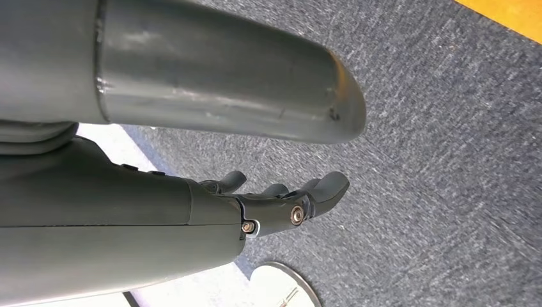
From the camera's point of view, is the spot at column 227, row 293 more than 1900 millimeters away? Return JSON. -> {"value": false}
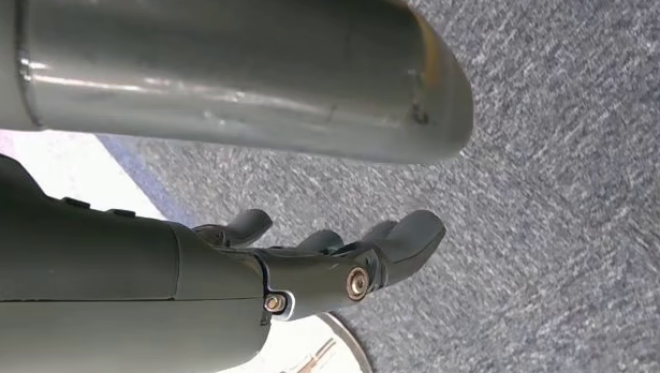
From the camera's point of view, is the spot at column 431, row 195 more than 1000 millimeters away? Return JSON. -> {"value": false}
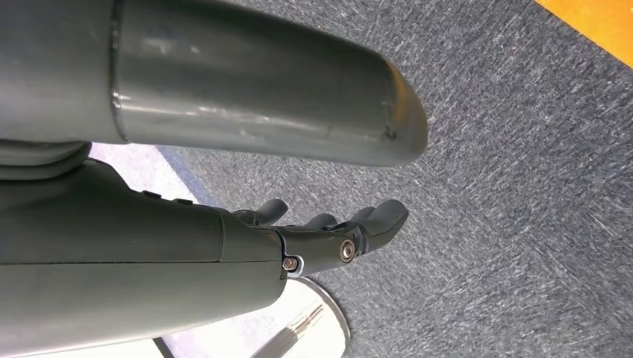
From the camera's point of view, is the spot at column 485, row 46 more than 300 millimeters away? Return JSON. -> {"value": true}
